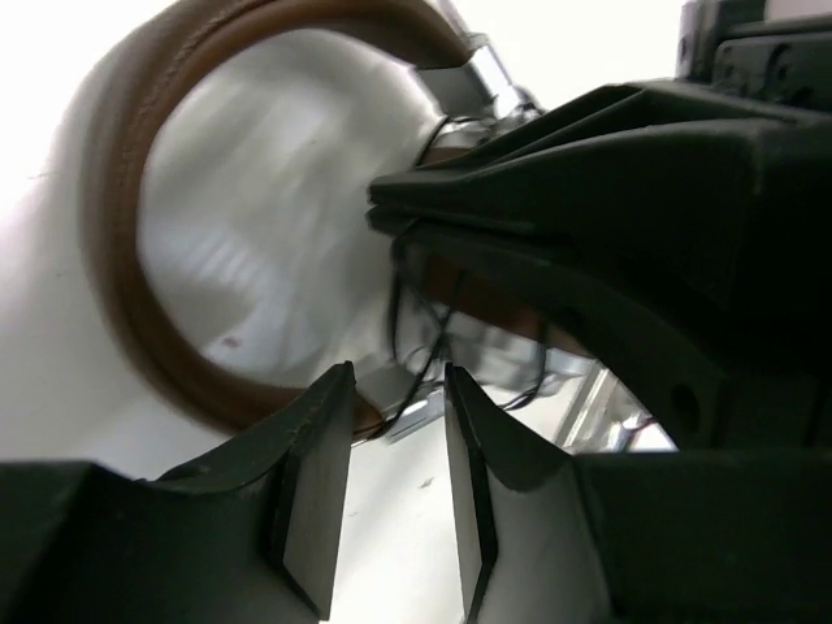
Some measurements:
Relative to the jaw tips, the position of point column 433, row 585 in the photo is lower.
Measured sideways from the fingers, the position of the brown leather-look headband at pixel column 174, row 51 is 0.046 m to the left.
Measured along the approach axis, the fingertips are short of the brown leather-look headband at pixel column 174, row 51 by 0.031 m.
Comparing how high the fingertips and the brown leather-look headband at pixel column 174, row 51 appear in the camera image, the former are lower.
